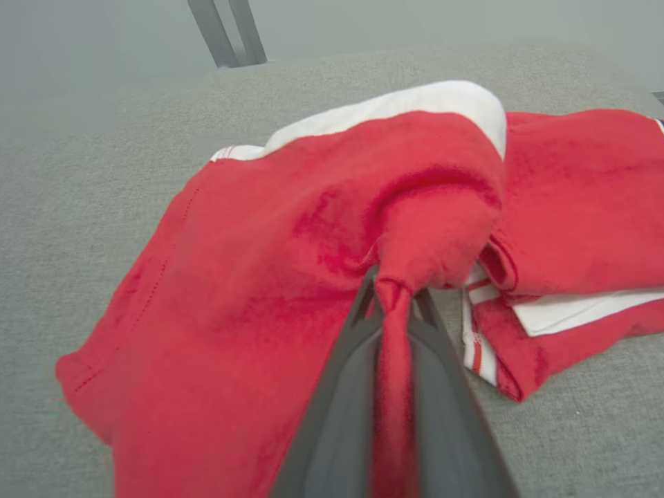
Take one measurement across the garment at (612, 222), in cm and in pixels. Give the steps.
True size ≈ 13.1 cm
Edge pixels: (566, 115), (660, 331)
Apparent size = √((660 − 566)² + (331 − 115)²) = 236 px
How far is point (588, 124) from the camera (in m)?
0.20
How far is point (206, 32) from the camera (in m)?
0.58
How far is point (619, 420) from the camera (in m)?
0.14
